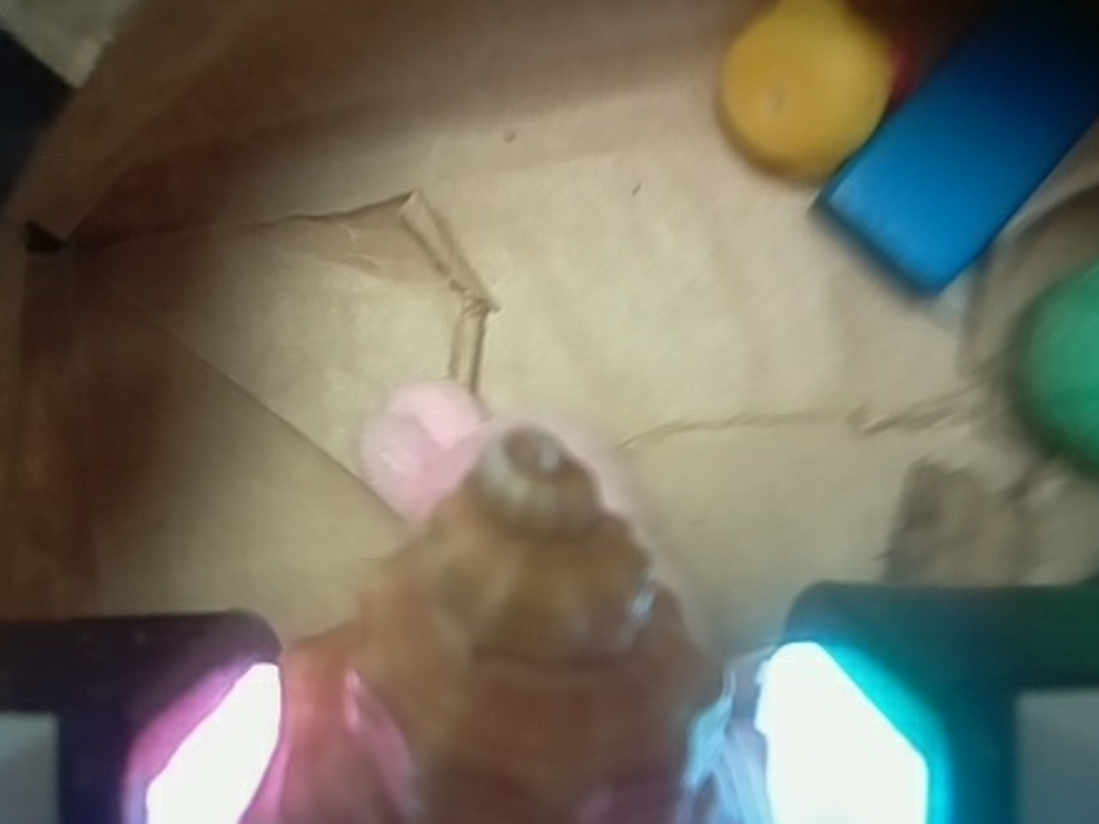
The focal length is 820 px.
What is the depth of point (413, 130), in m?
0.174
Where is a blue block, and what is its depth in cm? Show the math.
Pixel: (998, 115)
Endpoints: (926, 81), (1041, 182)
Size in the image = √((1041 - 926)² + (182 - 81)²) = 153 px
Real size ≈ 3.0 cm
Depth = focal length · real size / size in the image = 820 · 3.0 / 153 = 16.1 cm
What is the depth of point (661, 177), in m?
0.174
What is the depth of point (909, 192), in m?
0.159
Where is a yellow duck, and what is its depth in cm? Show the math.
Pixel: (805, 80)
Endpoints: (741, 148), (865, 23)
Size in the image = √((865 - 741)² + (148 - 23)²) = 176 px
Real size ≈ 3.4 cm
Depth = focal length · real size / size in the image = 820 · 3.4 / 176 = 15.8 cm
